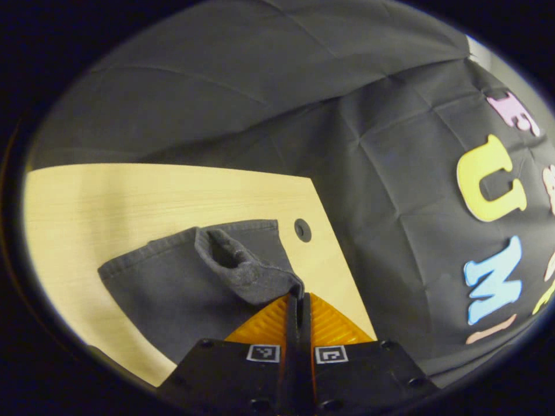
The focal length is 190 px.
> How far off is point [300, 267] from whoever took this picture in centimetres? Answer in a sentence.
The z-distance from the camera to point [300, 267] is 37.1cm.
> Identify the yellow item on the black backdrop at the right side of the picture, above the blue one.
A yellow letter U
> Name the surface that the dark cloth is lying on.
A light wooden tabletop
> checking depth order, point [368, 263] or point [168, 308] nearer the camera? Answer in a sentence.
Between point [168, 308] and point [368, 263], the nearer to the camera turns out to be point [168, 308].
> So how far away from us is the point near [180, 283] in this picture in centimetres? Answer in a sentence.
Relative to the camera, the point near [180, 283] sits at a depth of 19.0cm.
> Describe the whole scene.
A gripper with orange fingers and black-and-white markers is at a folded piece of dark grey fabric on a light wooden tabletop. Behind the table hangs a creased black cloth, with large colourful letters on it at the right. The view is rounded by a wide-angle lens with dark corners.
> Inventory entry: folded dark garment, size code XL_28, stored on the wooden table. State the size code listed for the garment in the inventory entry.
The listed size code is XL_28.
